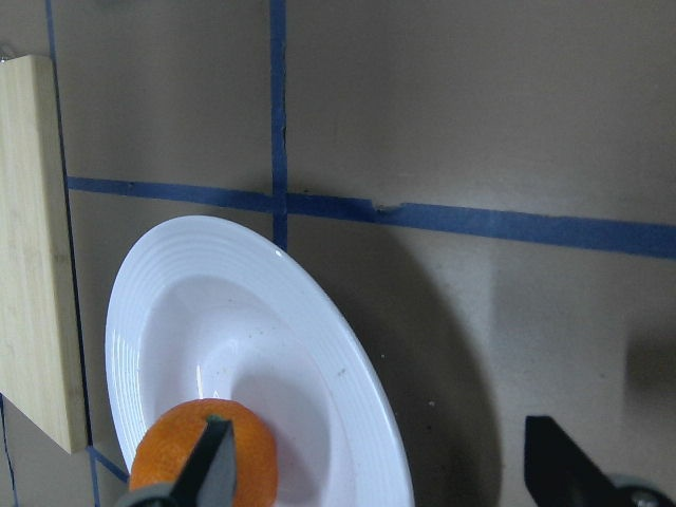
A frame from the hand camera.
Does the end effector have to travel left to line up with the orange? Yes
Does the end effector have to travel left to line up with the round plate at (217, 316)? Yes
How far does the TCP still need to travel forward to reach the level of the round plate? ~10 cm
